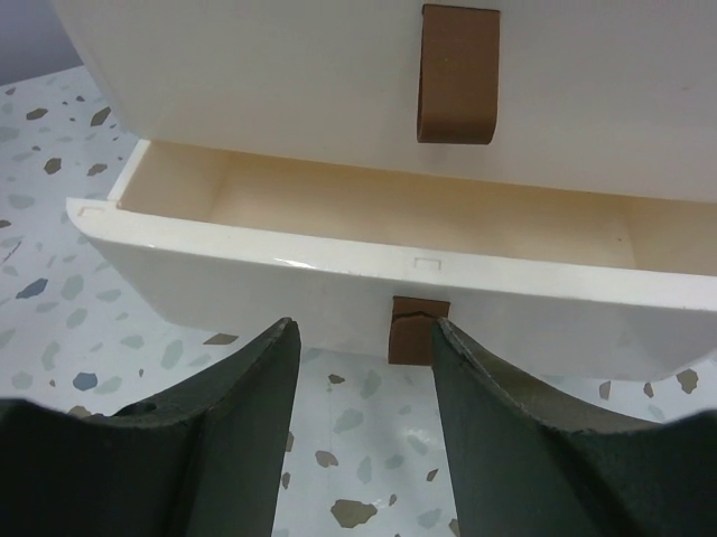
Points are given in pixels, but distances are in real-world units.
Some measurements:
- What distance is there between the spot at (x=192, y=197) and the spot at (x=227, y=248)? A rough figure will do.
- Around 3 in.
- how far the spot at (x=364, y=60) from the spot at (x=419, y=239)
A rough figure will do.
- roughly 4 in
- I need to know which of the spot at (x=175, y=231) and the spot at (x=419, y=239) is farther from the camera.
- the spot at (x=419, y=239)
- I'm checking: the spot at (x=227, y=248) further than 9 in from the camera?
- no
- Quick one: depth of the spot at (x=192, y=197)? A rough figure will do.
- About 8 in from the camera.
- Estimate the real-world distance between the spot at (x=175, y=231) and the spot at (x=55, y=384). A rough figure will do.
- It comes to 8 in.
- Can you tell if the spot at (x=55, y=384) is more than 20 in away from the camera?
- no
